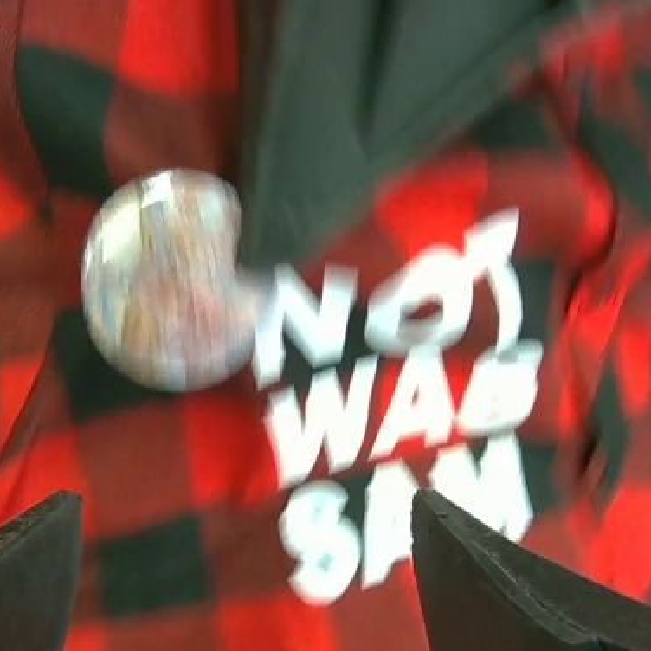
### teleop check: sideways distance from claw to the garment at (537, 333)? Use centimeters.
From here, 10.5 centimeters to the right.

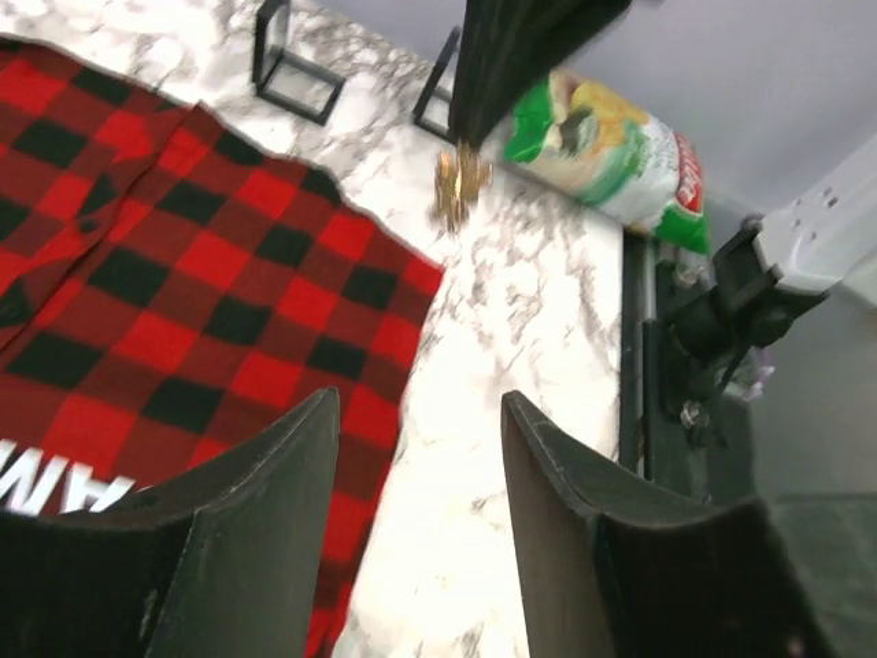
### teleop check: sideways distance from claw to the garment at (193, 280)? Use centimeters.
From here, 17.2 centimeters to the left.

